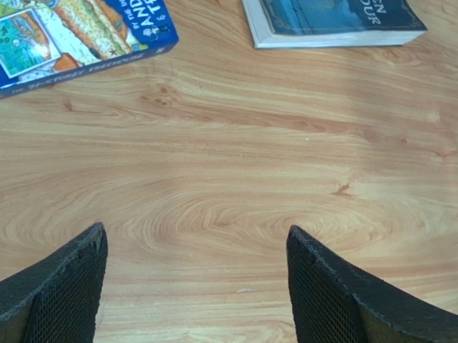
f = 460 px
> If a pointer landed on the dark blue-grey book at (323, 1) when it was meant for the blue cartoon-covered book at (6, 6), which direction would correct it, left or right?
left
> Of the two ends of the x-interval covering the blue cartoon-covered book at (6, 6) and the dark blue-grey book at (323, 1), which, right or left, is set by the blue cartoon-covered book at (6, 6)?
left
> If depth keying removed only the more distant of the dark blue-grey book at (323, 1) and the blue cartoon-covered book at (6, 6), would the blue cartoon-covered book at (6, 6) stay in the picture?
yes
